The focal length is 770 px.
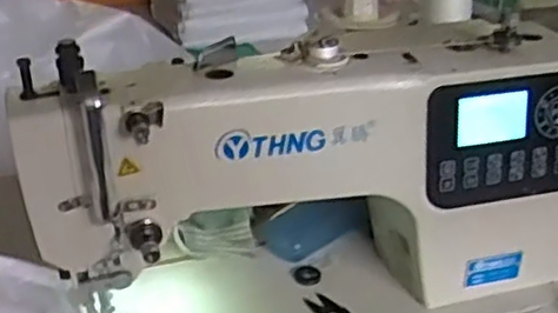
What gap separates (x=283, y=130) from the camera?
0.57m

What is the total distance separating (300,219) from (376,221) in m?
0.07

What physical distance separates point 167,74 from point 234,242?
0.25 metres

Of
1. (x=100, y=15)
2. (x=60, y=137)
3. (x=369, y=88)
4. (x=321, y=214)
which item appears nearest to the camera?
(x=60, y=137)

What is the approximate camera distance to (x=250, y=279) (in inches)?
29.04

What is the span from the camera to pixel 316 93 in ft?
1.87

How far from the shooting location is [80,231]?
569mm

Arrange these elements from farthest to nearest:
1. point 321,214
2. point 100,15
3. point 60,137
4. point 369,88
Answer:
1. point 100,15
2. point 321,214
3. point 369,88
4. point 60,137

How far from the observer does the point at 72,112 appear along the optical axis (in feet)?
1.73

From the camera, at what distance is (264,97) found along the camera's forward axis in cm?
56.5

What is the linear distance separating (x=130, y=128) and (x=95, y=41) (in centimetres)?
121.7

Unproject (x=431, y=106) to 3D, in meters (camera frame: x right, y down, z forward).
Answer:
(0.119, -0.039, 0.599)

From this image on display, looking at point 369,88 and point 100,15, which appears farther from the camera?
point 100,15

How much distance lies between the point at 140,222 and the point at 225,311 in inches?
7.44

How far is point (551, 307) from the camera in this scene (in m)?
0.69

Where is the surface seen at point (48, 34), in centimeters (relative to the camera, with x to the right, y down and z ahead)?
(-46.9, -24.9, 159.4)

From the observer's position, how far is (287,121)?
1.883 ft

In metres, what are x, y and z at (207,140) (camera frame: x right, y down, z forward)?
(-0.051, -0.012, 0.561)

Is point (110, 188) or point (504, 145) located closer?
point (110, 188)

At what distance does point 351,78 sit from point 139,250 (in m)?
0.20

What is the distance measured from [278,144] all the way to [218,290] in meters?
0.22

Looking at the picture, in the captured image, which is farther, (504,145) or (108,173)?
(504,145)

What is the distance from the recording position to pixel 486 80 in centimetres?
59.0
